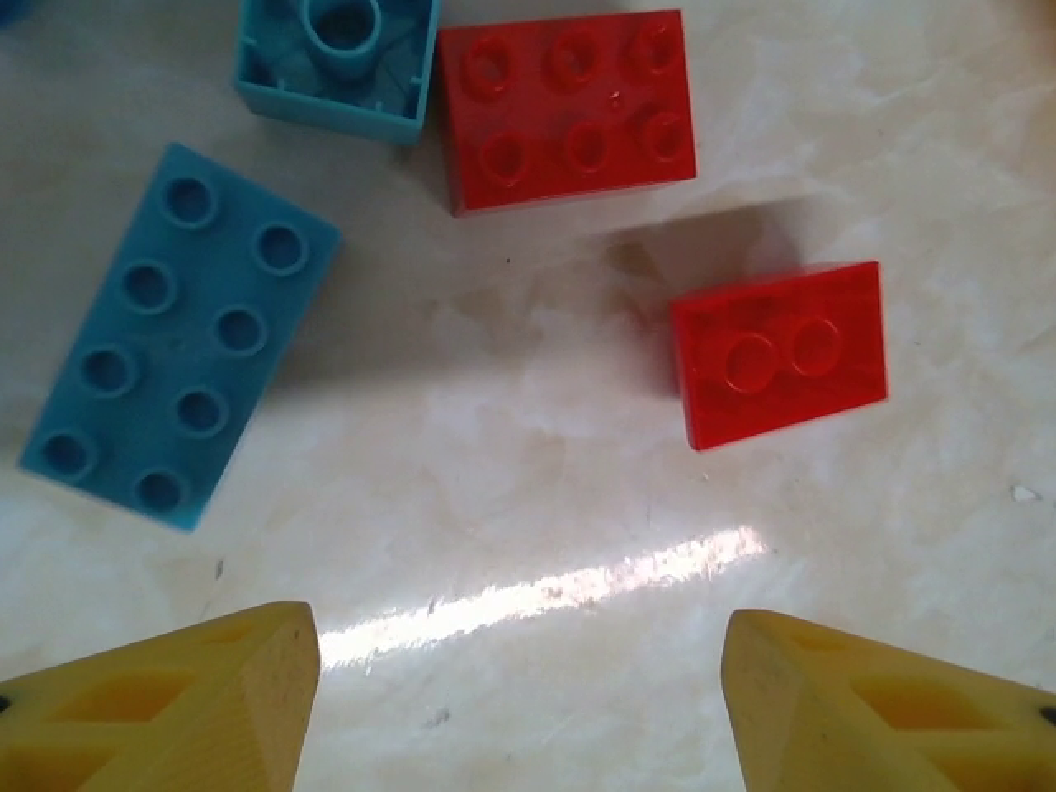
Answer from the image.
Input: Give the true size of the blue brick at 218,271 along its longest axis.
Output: about 2.5 in
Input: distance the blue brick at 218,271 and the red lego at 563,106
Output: about 2.7 in
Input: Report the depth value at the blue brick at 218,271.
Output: about 4.5 in
